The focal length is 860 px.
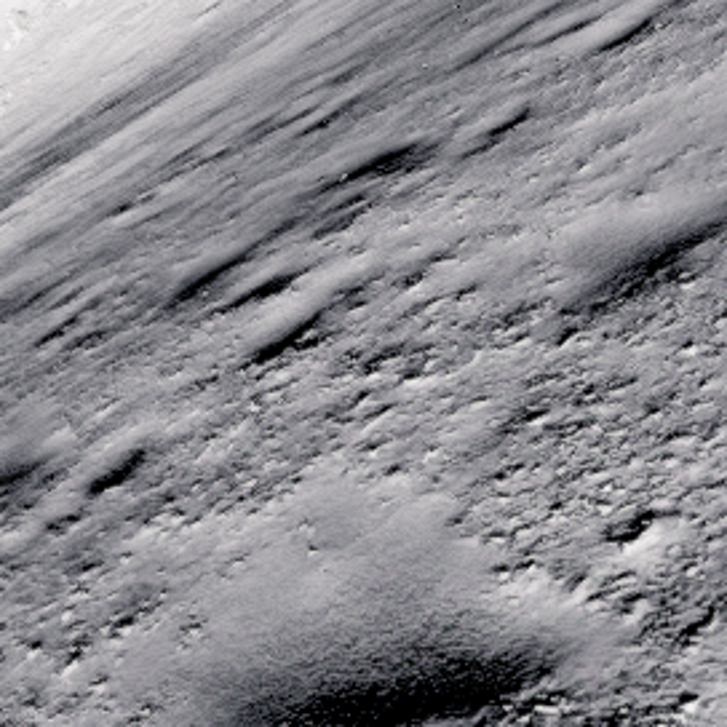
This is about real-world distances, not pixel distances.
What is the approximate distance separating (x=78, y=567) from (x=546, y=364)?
2500 millimetres

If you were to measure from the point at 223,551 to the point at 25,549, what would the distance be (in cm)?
162

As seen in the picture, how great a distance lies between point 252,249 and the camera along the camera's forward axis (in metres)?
7.35

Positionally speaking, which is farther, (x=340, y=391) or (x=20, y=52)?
(x=20, y=52)

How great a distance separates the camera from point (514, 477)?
327 cm

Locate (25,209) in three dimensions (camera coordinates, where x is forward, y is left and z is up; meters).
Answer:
(20.06, 8.03, 3.54)

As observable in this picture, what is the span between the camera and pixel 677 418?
3.17 meters

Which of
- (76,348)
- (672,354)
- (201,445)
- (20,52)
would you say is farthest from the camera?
(20,52)

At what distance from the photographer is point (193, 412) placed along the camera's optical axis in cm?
514

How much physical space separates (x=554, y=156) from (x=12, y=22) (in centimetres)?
5563

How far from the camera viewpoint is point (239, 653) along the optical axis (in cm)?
308

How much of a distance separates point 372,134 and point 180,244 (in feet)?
7.27

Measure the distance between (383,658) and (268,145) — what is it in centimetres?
915

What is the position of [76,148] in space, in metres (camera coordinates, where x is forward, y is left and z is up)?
(26.33, 8.87, 6.45)

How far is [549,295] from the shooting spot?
4369 mm

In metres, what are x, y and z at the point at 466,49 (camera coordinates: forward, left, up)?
(9.93, -1.07, 3.36)

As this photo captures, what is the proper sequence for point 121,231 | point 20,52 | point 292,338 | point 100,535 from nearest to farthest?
point 100,535 < point 292,338 < point 121,231 < point 20,52

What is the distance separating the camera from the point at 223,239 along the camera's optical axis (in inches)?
322

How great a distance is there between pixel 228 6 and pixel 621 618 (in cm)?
3839

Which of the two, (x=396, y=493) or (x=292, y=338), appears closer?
(x=396, y=493)

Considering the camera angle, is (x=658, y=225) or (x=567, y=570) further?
(x=658, y=225)

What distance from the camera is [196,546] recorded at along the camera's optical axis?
3860 millimetres

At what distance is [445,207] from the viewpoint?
6.06 meters
